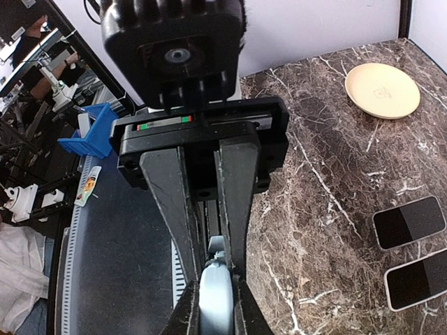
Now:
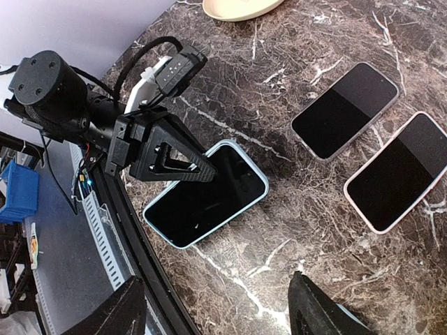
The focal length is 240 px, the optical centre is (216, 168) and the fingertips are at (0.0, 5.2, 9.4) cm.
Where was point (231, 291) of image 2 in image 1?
[281, 307]
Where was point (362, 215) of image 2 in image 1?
[388, 294]
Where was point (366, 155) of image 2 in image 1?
[406, 258]
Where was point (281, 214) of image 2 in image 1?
[340, 270]
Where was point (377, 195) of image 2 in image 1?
[401, 286]
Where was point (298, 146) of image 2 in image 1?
[370, 232]
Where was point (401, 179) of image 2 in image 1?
[419, 284]
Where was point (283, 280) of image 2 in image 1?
[320, 314]
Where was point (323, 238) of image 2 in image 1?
[358, 298]
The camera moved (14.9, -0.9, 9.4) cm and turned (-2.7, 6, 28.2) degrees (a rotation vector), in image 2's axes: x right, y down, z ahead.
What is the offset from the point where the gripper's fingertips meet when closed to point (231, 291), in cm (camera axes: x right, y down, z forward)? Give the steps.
Match in image 1: (281, 307)
Lens distortion: too large to triangulate
Depth ≈ 28.2 cm
Right of the camera ≈ 1.9 cm
Down from the camera ≈ 15.9 cm
From the fingertips = (right, down, depth) − fingertips = (1.9, 15.9, 28.2) − (0.0, 5.2, 9.4) = (1.9, 10.7, 18.8) cm
Would the fingertips close on that exact spot? no
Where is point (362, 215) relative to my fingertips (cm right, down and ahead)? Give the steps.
Match in image 1: (388, 294)
Lens distortion: too large to triangulate
Depth ≈ 22.7 cm
Right of the camera ≈ 15.9 cm
Down from the camera ≈ 5.2 cm
From the fingertips = (right, down, depth) − fingertips = (15.9, 5.2, 22.7) − (0.0, 5.2, 9.4) = (15.9, 0.0, 13.3) cm
Would the fingertips close on that exact spot? no
